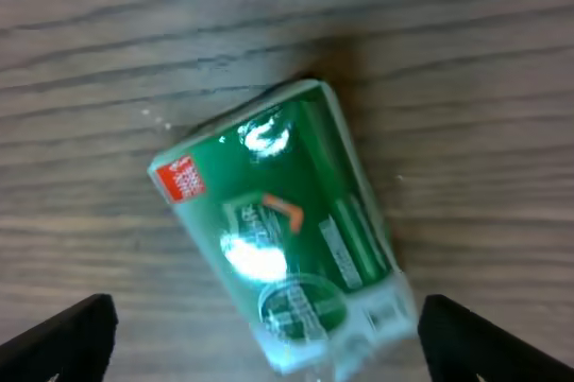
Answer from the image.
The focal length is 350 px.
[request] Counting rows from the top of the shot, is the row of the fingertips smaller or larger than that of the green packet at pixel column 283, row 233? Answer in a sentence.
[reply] The row number is larger for the fingertips.
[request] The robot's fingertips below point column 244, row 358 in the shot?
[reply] Nope.
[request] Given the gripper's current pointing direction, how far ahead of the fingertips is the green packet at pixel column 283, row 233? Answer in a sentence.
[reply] For the fingertips to be even with the green packet at pixel column 283, row 233, the arm must advance 1.1 centimeters.
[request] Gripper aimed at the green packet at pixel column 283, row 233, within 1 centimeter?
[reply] nope
